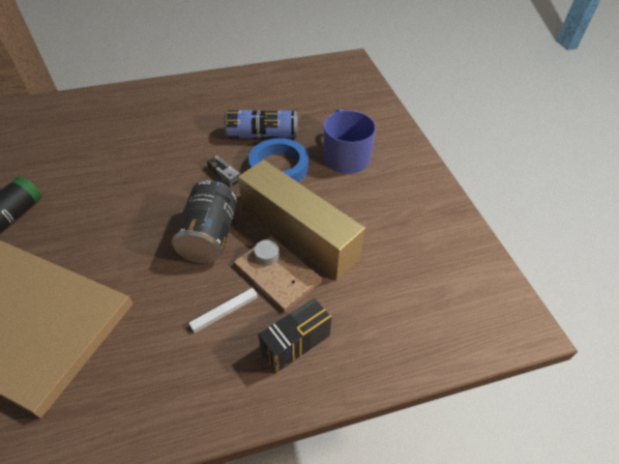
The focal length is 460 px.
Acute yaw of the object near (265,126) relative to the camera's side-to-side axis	1°
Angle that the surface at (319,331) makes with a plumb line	1°
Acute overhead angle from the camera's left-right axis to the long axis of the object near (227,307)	35°
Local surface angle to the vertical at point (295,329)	90°
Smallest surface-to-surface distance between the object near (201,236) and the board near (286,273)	21 mm
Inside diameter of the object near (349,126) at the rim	87 mm
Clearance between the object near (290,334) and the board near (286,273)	30 mm
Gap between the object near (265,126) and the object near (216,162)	55 mm
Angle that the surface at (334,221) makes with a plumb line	90°
